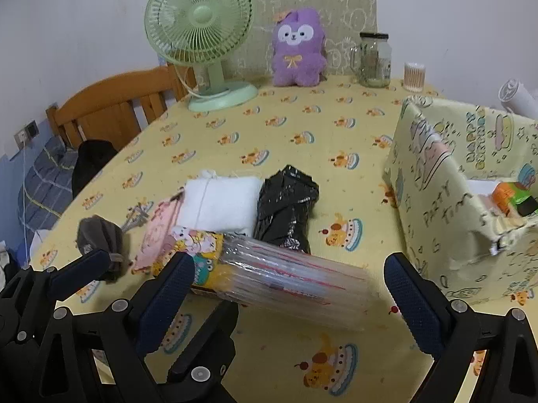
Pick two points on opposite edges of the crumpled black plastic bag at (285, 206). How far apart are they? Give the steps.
True size ≈ 5.1 cm
Edge pixels: (257, 202), (312, 211)
Size in pixels = √((312 - 257)² + (211 - 202)²) = 56 px
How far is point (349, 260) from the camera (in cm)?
18.5
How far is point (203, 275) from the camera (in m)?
0.157
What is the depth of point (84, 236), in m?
0.156
